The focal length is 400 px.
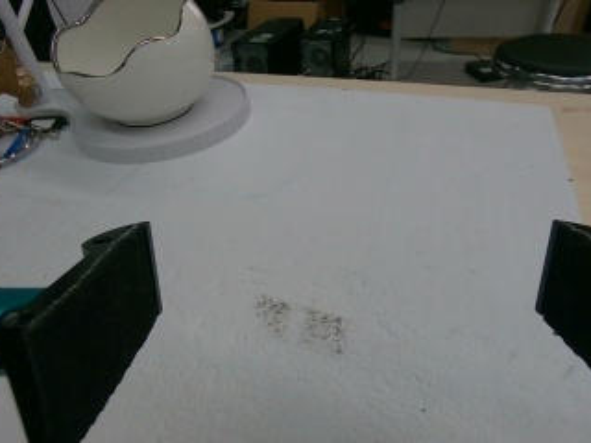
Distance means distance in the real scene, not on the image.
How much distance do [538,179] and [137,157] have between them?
0.309m

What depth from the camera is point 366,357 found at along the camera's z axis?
0.611 feet

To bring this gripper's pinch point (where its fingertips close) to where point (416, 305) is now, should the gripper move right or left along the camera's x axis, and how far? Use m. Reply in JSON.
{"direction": "right", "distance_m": 0.051}

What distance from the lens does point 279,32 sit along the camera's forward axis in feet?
5.483

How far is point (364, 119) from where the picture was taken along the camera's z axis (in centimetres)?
36.8

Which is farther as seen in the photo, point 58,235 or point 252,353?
point 58,235

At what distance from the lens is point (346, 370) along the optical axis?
182 millimetres

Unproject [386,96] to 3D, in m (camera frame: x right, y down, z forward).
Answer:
(0.092, -0.126, 0.402)

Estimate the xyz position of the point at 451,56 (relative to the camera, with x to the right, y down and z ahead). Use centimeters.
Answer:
(89.2, -94.5, 226.2)

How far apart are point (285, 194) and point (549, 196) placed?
18.0 cm

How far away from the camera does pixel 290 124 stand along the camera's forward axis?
0.371 meters

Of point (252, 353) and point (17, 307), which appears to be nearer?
point (17, 307)

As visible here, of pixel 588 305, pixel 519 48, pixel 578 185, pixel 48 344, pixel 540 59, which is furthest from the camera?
pixel 519 48

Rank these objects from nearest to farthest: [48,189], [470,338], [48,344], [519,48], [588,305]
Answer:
[48,344] → [588,305] → [470,338] → [48,189] → [519,48]

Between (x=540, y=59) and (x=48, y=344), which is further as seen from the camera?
(x=540, y=59)

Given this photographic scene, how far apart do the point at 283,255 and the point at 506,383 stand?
0.430 ft

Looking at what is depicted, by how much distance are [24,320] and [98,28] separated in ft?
1.310

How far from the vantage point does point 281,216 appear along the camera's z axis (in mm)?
269

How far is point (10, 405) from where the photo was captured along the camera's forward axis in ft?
0.602

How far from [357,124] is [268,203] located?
0.435 feet

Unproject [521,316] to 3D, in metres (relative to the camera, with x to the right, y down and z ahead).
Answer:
(0.113, 0.047, 0.196)

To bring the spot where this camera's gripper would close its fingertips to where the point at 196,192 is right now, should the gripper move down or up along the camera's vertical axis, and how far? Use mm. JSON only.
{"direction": "up", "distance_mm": 27}

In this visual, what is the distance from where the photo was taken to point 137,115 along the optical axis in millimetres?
338

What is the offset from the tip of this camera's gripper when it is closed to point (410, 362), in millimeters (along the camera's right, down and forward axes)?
(42, 58, 70)

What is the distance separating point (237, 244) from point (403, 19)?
168.1cm

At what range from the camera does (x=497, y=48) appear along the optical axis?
105.0 centimetres

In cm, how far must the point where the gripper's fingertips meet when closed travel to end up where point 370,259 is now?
12.7
